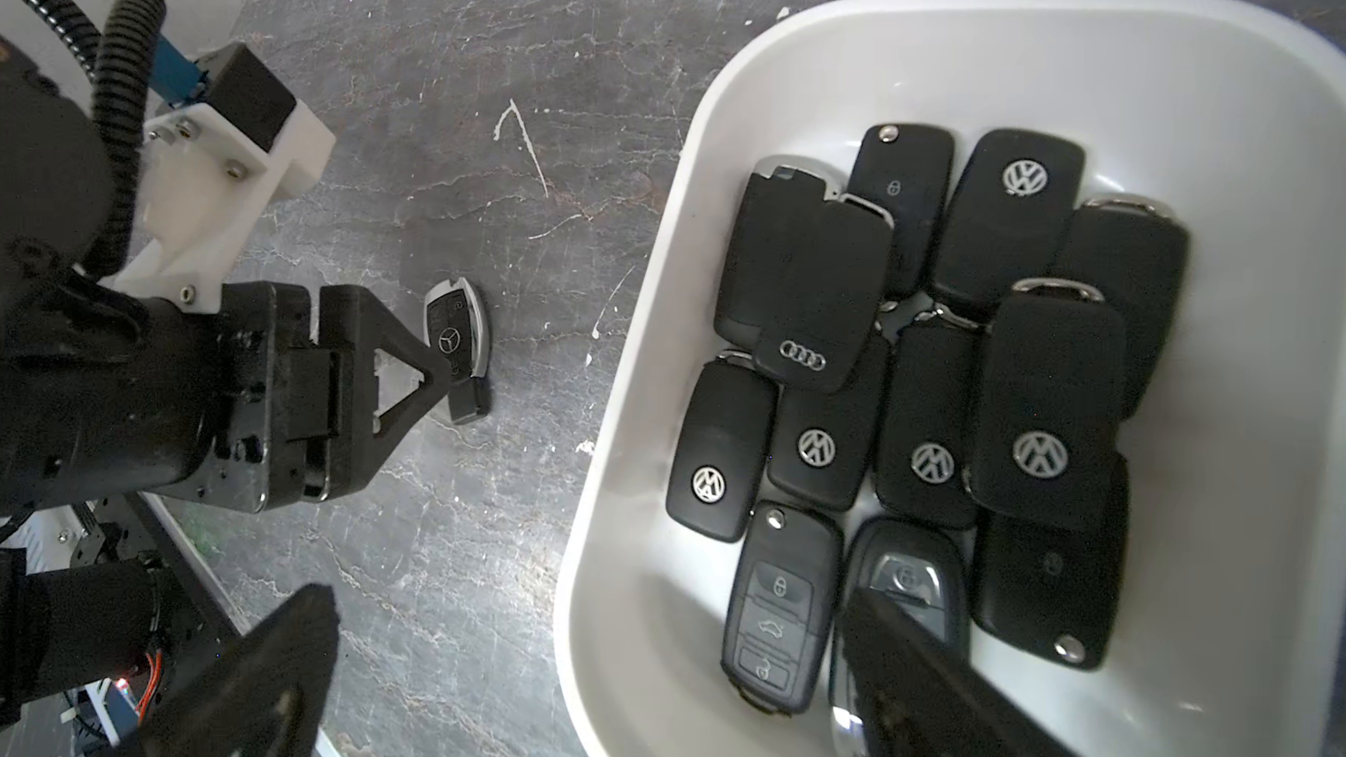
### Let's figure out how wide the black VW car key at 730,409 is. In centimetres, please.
approximately 3.4 centimetres

